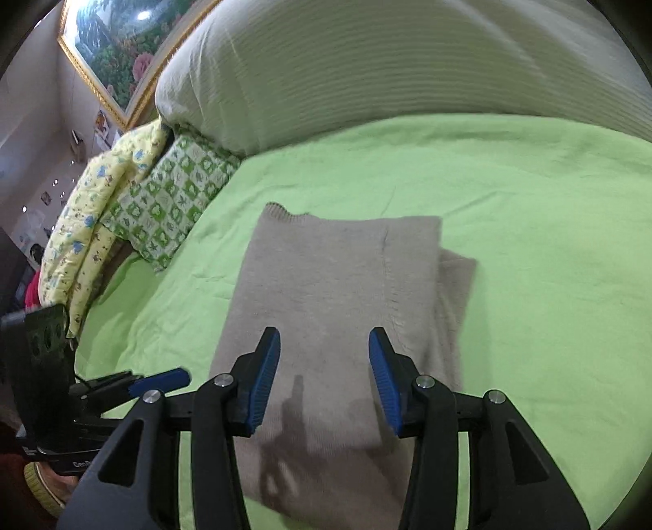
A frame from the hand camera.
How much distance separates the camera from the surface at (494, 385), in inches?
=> 5.1 inches
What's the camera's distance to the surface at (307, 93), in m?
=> 0.346 metres
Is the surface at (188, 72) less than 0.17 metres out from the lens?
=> no
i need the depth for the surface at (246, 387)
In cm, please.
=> 8.1 centimetres
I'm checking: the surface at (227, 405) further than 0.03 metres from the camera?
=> yes
